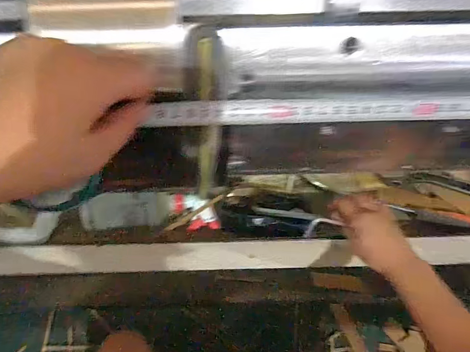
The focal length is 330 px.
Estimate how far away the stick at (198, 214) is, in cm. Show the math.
Opposite edges: (163, 228), (220, 227)
Actual size ≈ 9.9 cm
Size in pixels = √((220 - 163)² + (228 - 227)²) = 57 px
Depth = focal length · actual size / size in pixels = 330 · 9.9 / 57 = 57.3 cm
